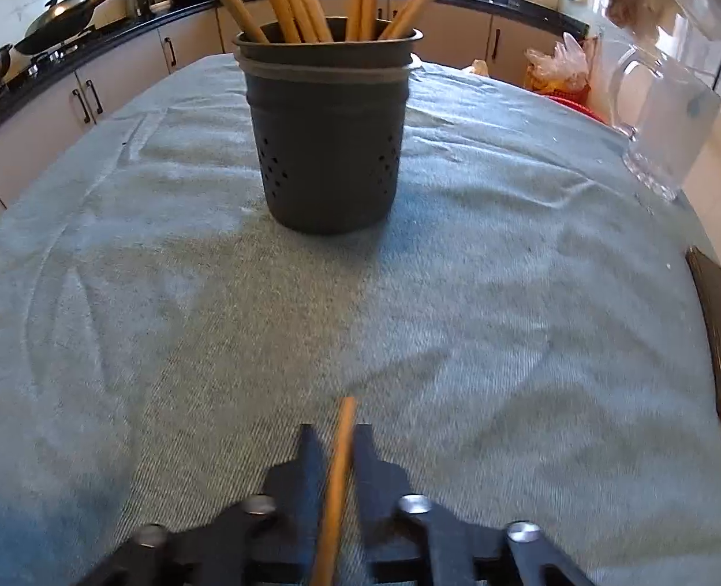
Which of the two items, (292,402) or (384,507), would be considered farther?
(292,402)

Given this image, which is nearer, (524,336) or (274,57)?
(274,57)

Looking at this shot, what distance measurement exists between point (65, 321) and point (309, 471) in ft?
0.539

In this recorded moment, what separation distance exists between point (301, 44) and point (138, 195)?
0.563 feet

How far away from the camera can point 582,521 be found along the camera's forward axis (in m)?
0.102

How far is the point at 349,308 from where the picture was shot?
15.8 cm

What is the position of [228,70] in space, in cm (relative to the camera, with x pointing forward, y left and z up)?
(37.3, 16.0, 29.8)

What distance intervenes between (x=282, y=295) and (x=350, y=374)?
0.050 metres

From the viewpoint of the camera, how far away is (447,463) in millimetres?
119

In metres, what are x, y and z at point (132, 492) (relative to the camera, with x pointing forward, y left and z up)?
(0.101, 0.089, -0.075)

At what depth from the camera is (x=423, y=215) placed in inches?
7.84

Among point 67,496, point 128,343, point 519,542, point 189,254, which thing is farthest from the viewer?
point 189,254

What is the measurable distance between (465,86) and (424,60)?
1.035 metres

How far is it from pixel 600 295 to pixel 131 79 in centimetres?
132.9

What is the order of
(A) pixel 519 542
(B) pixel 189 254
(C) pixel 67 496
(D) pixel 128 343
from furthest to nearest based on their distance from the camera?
1. (B) pixel 189 254
2. (D) pixel 128 343
3. (C) pixel 67 496
4. (A) pixel 519 542

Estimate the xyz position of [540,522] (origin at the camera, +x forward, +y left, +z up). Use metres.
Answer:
(0.103, -0.073, -0.085)

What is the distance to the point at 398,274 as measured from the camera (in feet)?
0.562

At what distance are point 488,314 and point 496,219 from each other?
0.240 feet

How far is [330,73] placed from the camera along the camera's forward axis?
0.369 feet

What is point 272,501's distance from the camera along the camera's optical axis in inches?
2.81

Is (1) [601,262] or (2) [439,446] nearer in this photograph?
(2) [439,446]

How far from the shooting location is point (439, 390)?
0.136 meters

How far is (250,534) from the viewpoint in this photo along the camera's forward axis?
6.0cm
